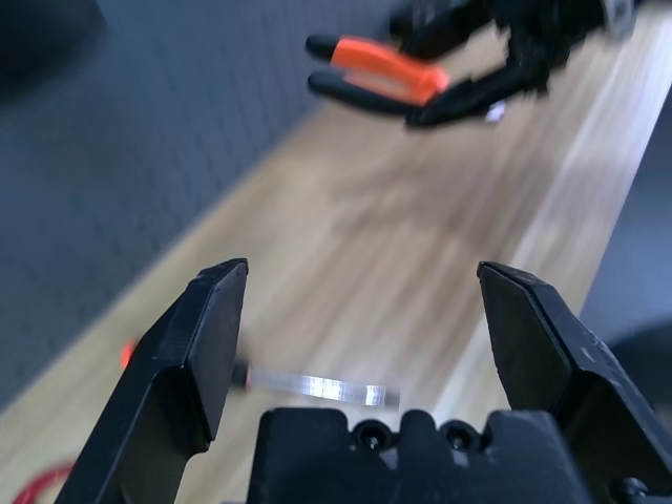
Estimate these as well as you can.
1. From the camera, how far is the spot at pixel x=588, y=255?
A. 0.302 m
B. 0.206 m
A.
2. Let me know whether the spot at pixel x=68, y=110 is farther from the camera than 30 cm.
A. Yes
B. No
B.
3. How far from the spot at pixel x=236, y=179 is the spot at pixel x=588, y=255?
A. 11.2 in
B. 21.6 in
A.
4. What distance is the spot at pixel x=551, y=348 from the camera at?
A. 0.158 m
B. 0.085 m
B.
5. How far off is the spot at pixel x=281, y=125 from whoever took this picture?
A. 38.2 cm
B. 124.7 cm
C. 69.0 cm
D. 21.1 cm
A.
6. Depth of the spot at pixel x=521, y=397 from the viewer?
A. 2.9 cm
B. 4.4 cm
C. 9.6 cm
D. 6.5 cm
C.
